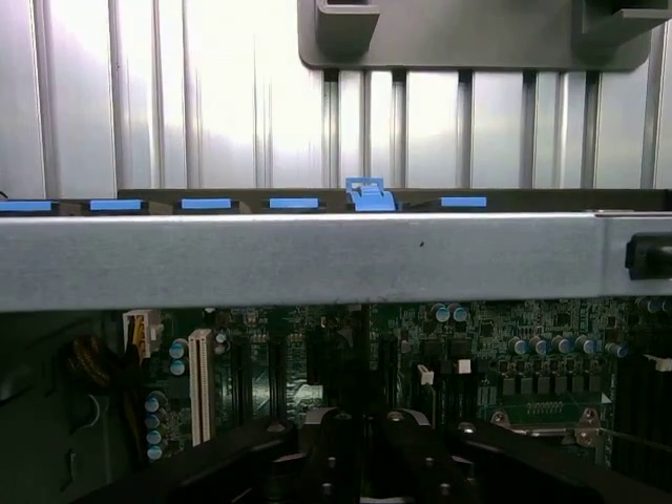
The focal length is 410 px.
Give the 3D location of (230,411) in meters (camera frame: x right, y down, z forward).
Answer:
(-0.059, 0.087, 0.231)

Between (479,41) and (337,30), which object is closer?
(337,30)

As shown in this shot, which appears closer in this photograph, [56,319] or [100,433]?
[56,319]

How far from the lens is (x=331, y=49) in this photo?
0.233 m

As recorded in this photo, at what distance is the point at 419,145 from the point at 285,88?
8.5 cm

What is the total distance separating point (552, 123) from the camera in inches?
9.82

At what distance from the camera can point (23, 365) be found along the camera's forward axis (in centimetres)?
14.4

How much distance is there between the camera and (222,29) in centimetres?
23.3

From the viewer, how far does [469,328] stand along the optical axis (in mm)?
236

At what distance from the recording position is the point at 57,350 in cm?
16.3

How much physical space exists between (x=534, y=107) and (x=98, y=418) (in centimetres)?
29.1

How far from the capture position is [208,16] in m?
0.232

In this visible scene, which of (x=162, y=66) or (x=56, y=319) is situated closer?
(x=56, y=319)

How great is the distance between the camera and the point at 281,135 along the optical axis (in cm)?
24.0

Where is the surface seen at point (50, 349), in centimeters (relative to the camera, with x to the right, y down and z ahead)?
(-11.0, 3.6, 15.9)

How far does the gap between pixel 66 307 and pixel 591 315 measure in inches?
10.27

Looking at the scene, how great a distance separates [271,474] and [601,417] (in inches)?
9.26

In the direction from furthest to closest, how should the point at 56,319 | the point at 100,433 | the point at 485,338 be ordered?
the point at 485,338, the point at 100,433, the point at 56,319

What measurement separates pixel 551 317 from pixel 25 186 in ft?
1.019

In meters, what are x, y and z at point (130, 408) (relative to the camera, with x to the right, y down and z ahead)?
(-0.106, 0.079, 0.213)

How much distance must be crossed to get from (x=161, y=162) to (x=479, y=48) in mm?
196

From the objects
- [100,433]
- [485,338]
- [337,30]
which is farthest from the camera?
[485,338]

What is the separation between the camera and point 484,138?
0.810ft
